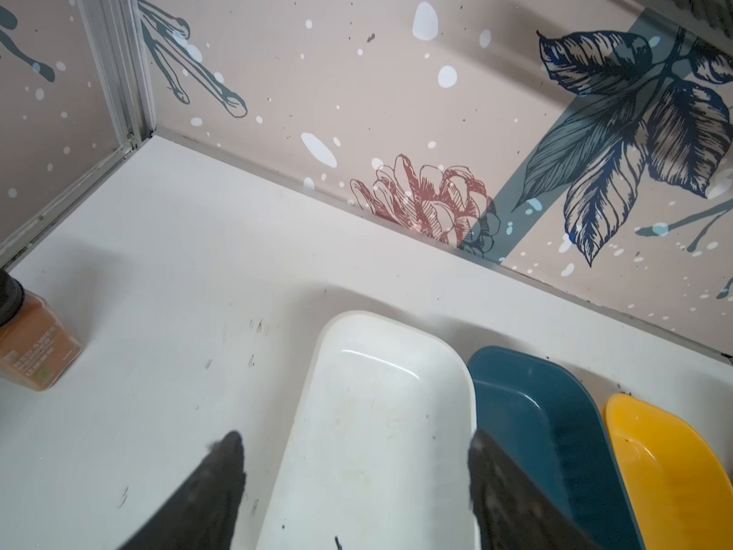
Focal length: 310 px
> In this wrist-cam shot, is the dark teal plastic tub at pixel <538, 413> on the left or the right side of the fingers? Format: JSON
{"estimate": "right"}
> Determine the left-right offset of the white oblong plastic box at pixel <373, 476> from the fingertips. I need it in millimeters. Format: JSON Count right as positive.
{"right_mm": 18}
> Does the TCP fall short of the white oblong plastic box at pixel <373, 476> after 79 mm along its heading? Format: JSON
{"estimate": true}
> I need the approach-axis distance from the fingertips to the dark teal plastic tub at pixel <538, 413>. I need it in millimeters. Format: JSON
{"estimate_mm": 205}
